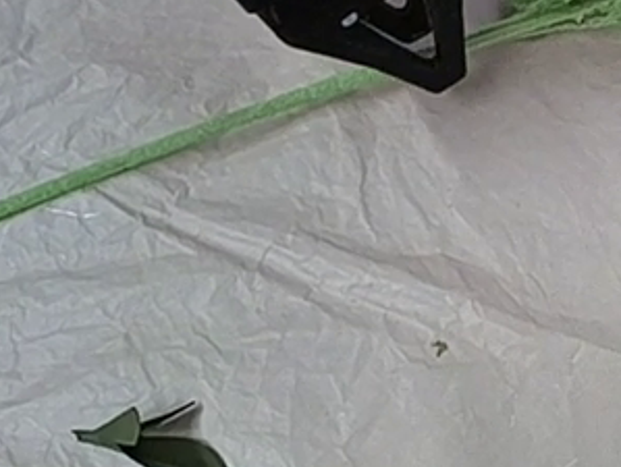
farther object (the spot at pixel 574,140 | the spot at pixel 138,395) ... The spot at pixel 574,140.
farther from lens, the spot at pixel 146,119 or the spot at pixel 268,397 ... The spot at pixel 146,119.
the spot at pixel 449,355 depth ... 236 millimetres.
